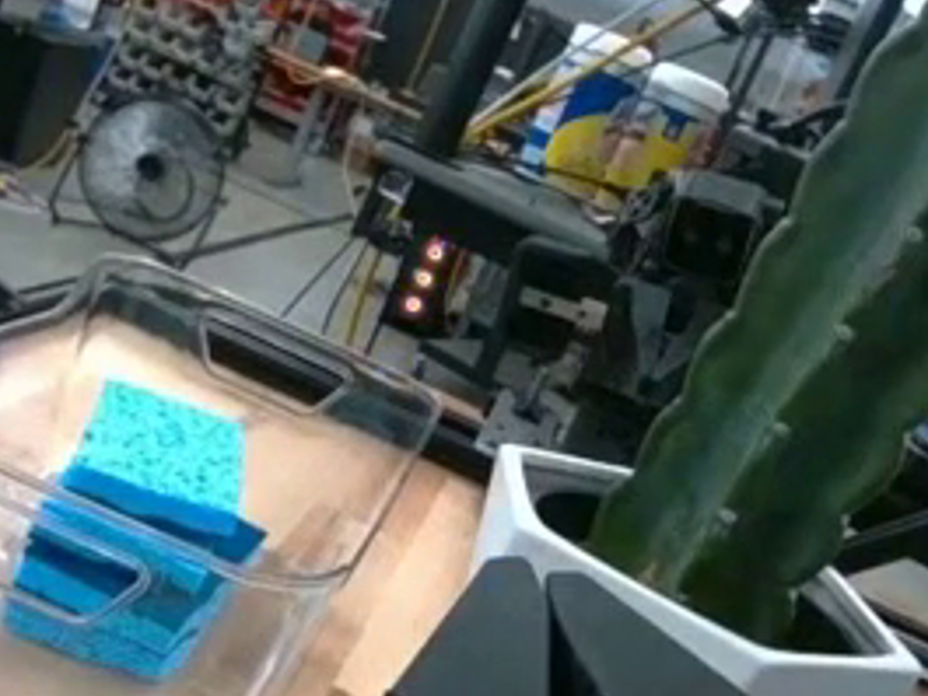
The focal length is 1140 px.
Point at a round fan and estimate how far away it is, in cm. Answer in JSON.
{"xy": [148, 166], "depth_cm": 315.8}
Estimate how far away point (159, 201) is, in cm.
318.6
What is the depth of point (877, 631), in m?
0.343
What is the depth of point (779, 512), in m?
0.319
